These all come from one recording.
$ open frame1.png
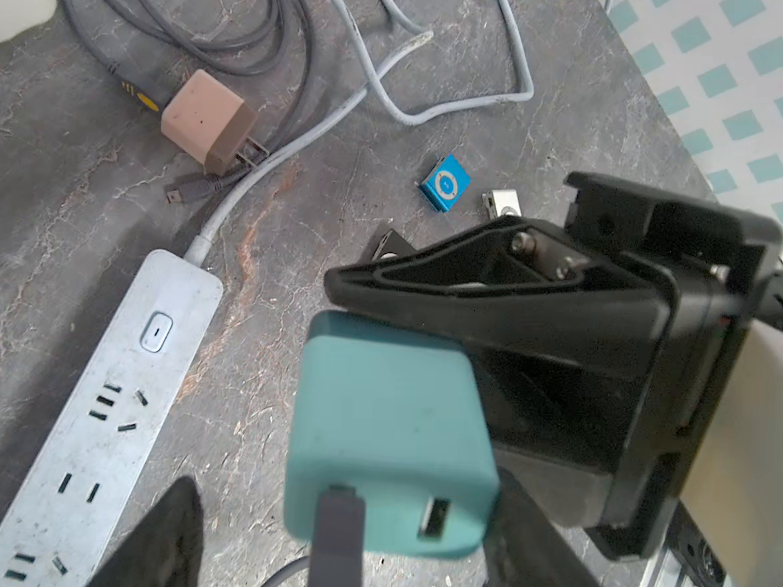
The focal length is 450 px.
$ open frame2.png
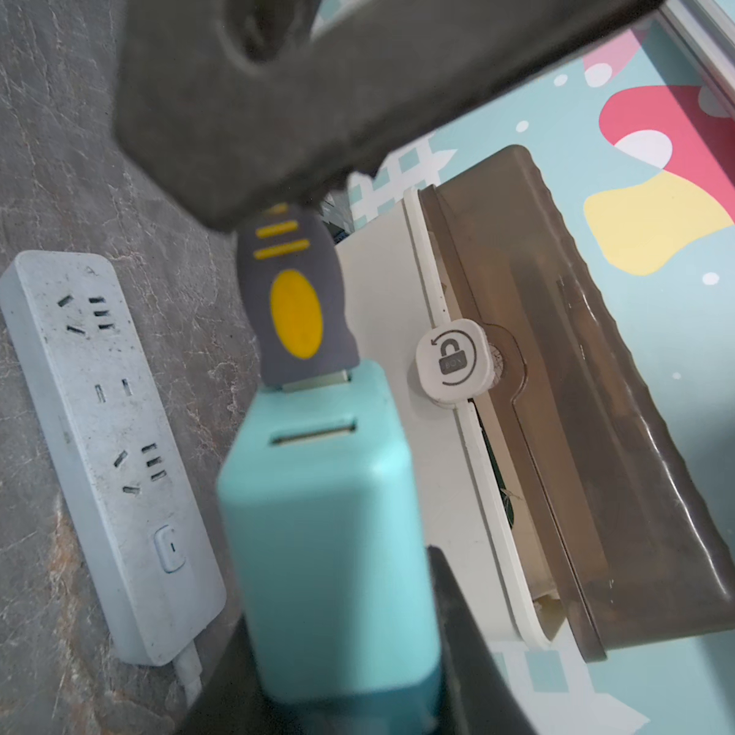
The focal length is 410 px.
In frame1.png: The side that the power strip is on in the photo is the left.
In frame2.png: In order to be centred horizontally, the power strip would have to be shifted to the right.
